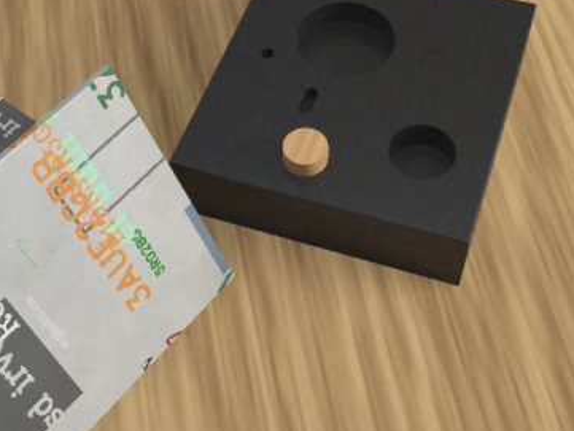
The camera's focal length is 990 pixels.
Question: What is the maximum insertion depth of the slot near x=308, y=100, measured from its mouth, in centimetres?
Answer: 0.7 centimetres.

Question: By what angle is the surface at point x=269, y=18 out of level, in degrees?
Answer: 0°.

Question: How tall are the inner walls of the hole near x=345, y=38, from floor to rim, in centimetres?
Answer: 1.2 centimetres.

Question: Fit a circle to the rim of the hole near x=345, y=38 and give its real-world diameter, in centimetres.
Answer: 4.6 centimetres.

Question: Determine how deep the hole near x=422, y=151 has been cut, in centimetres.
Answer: 1.4 centimetres.

